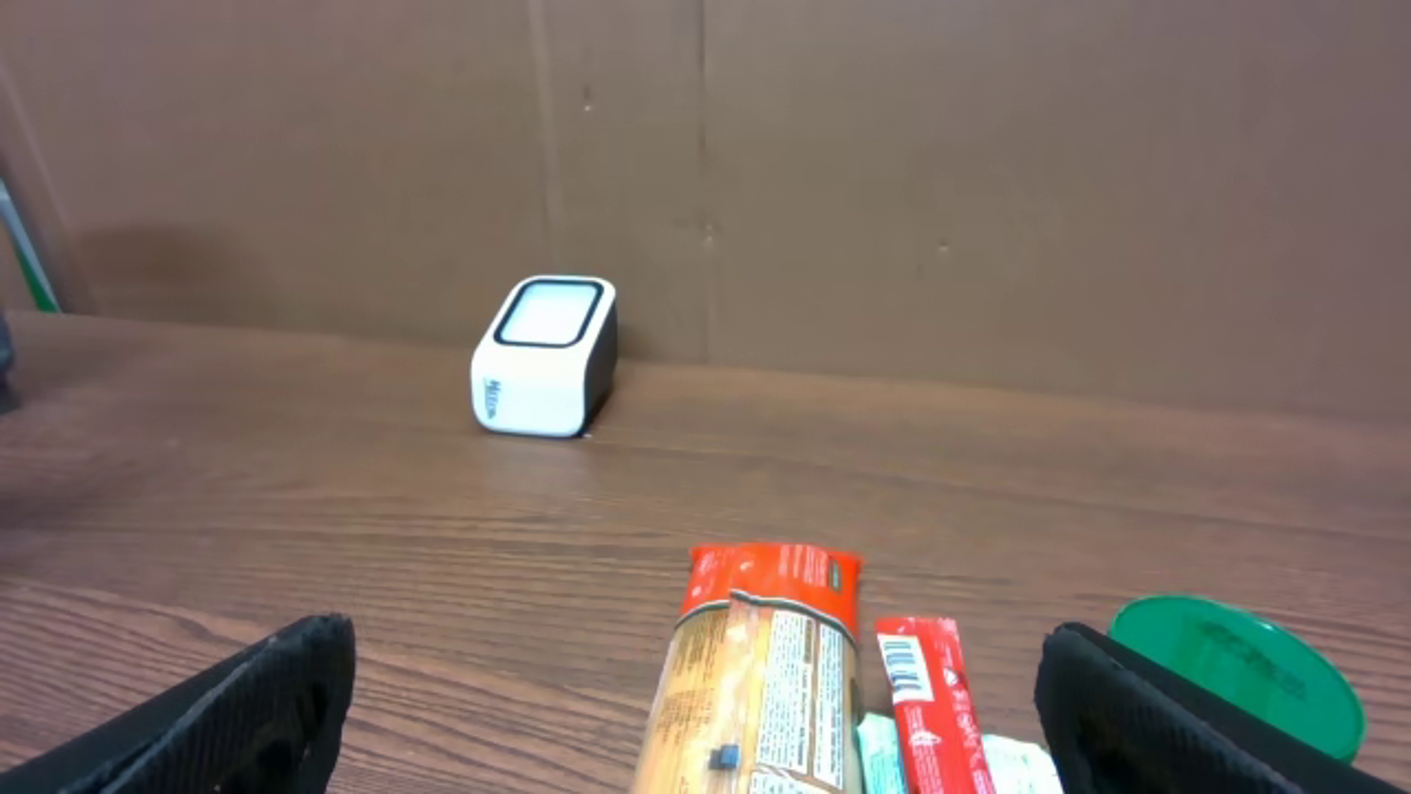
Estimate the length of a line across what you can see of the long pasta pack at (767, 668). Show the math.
Real span ≈ 7.9 cm
Opposite edges: (664, 668), (856, 668)
Span in the image = 856 - 664 = 192 px
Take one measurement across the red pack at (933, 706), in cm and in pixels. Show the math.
Real span ≈ 2.8 cm
Opposite edges: (896, 714), (969, 699)
Span in the image = √((969 - 896)² + (714 - 699)²) = 75 px
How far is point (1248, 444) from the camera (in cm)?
50.2
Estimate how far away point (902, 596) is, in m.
0.370
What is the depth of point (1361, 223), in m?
0.485
